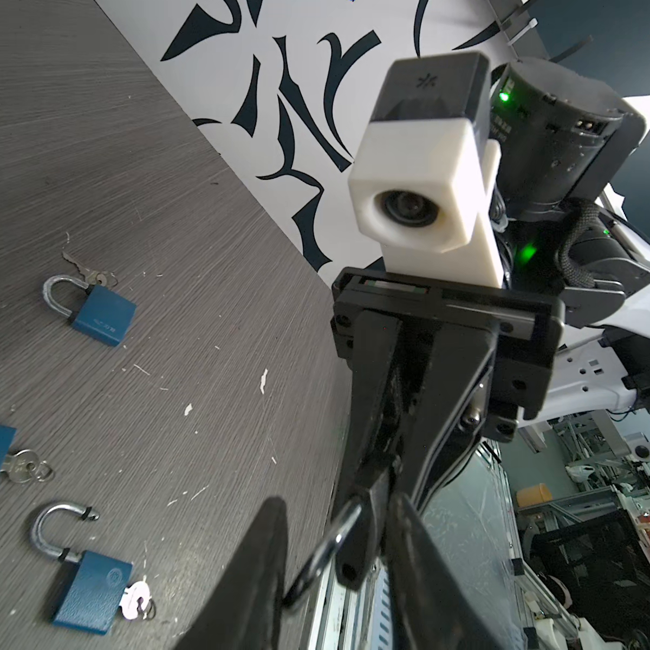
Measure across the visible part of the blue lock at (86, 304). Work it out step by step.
Actual size ≈ 4.2 cm
Edges: (75, 329), (95, 284)
Size in the image = √((95 − 75)² + (329 − 284)²) = 49 px
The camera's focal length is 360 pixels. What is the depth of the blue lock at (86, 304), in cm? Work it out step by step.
Depth = focal length × actual size ÷ size in the image = 360 × 4.2 ÷ 49 = 30.9 cm
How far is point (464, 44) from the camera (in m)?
0.53
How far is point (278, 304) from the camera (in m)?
0.56
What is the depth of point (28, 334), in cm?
28.5
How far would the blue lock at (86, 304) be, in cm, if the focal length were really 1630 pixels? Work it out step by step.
Depth = focal length × actual size ÷ size in the image = 1630 × 4.2 ÷ 49 = 139.7 cm
